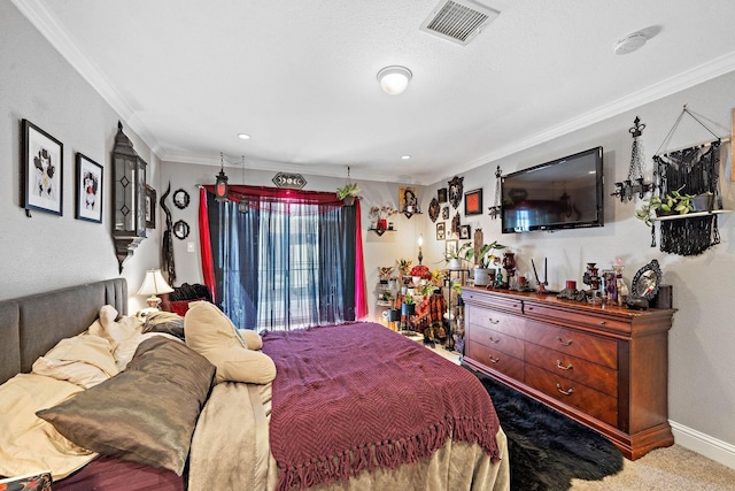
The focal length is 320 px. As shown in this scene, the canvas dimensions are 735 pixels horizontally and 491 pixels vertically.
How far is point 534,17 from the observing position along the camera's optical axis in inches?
65.0

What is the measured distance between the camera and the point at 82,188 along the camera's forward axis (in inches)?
79.1

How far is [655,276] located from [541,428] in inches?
54.0

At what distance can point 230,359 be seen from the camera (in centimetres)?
174

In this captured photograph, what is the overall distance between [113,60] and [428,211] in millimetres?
4186

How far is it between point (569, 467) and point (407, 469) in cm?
120

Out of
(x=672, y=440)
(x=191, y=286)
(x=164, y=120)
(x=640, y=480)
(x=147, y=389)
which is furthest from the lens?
(x=191, y=286)

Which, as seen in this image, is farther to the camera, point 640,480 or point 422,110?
point 422,110

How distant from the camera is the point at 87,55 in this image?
193 cm

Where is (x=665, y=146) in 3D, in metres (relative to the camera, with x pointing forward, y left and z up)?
(2.38, -2.20, 0.73)

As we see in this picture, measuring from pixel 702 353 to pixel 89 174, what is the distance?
4.25 meters

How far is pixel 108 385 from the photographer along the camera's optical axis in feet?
3.90

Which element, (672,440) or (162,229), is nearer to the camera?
(672,440)

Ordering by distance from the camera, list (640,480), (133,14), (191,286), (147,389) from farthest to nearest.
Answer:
(191,286) > (640,480) > (133,14) > (147,389)

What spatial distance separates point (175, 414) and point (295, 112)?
2.37 m

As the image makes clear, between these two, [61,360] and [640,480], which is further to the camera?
[640,480]

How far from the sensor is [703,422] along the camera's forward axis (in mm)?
2166

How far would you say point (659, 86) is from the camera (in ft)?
7.63

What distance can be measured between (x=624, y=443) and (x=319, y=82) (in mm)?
3210

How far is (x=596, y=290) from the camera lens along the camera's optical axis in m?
2.70

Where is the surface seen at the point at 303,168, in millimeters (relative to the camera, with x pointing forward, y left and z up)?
(4535, 896, 1082)

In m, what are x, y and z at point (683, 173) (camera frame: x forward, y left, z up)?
(2.26, -2.21, 0.51)

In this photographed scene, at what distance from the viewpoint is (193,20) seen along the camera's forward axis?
1.65 meters
